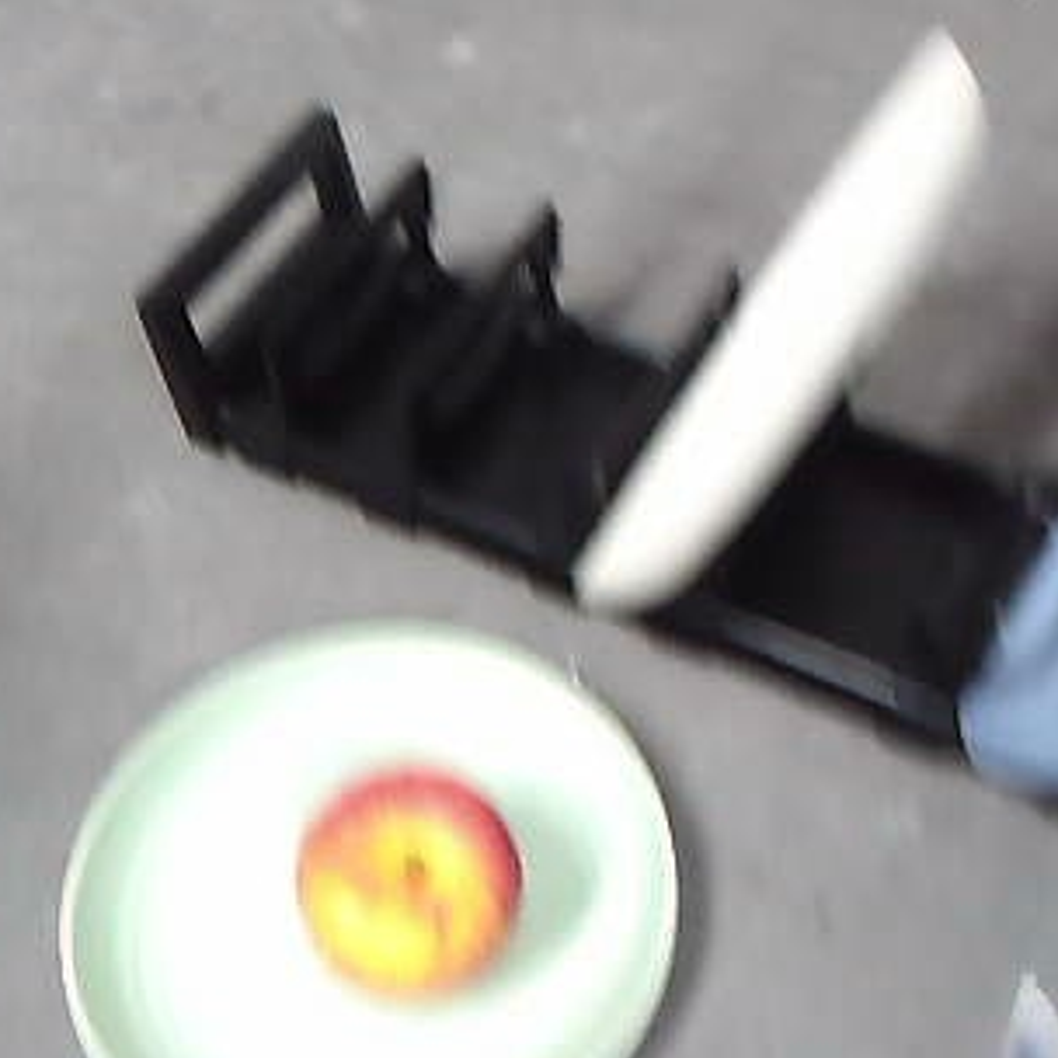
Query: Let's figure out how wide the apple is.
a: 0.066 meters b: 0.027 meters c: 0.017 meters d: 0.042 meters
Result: a: 0.066 meters
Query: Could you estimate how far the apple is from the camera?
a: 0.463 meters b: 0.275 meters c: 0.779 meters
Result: a: 0.463 meters
